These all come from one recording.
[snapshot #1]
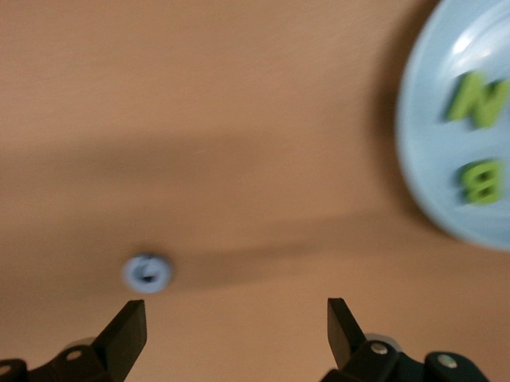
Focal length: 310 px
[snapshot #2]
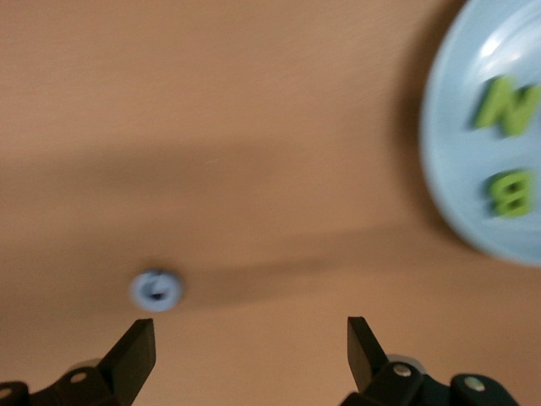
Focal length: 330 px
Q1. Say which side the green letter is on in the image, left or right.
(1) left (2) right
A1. (2)

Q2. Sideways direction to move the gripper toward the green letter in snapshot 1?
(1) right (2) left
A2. (1)

